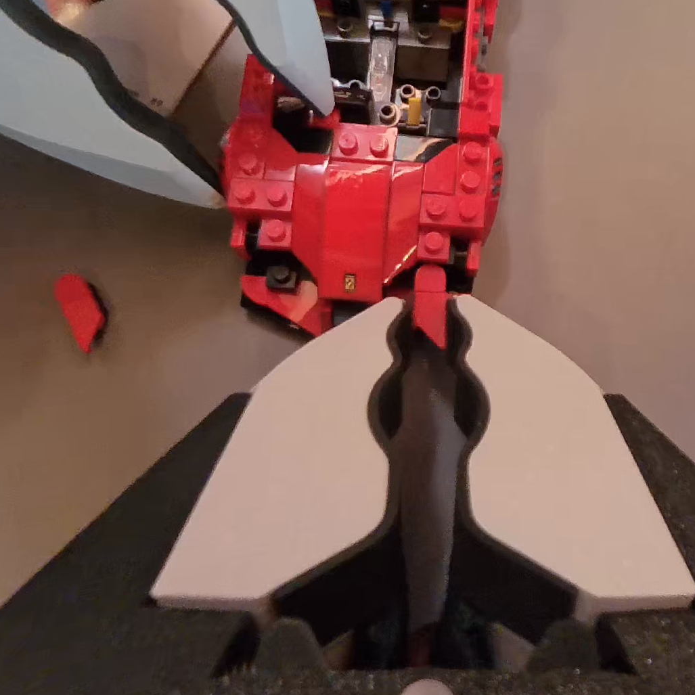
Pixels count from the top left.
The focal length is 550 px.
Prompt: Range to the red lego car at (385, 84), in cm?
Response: 15.7

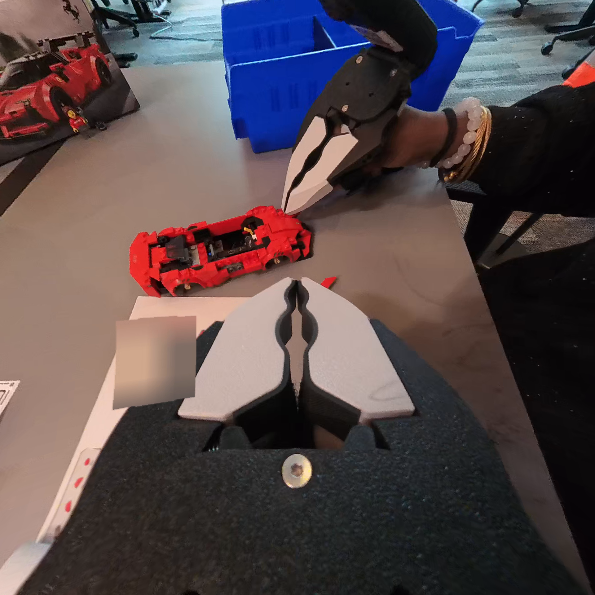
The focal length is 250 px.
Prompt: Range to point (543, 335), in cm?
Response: 20.1

